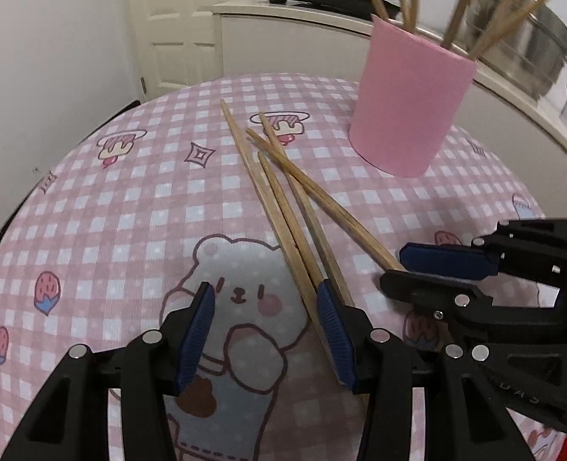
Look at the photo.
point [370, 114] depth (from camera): 173 mm
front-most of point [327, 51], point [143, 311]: point [143, 311]
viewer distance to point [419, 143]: 164 mm
